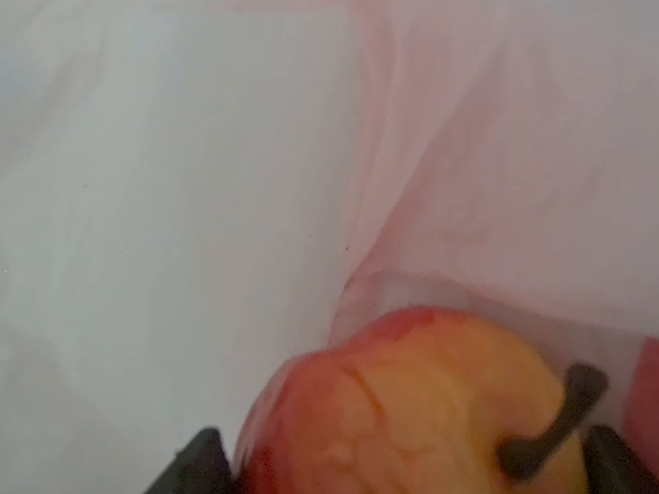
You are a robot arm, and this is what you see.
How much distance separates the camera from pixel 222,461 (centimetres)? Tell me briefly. Looking through the camera, pixel 222,461 is about 10.0 centimeters away.
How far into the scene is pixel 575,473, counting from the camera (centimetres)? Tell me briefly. The distance between the lens and pixel 575,473 is 8.9 centimeters.
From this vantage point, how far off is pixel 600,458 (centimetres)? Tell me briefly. Pixel 600,458 lies at roughly 8.6 centimeters from the camera.
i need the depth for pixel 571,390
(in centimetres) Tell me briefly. Pixel 571,390 has a depth from the camera of 9.4 centimeters.
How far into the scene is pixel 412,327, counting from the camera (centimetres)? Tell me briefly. Pixel 412,327 has a depth from the camera of 9.5 centimeters.
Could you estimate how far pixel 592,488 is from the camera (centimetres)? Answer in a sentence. From the viewpoint of this photo, pixel 592,488 is 8.8 centimeters away.
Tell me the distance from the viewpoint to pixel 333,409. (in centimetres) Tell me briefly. By my estimate, pixel 333,409 is 8.8 centimeters from the camera.
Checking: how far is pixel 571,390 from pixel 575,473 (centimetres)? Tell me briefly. The estimated distance from pixel 575,473 to pixel 571,390 is 1.2 centimeters.
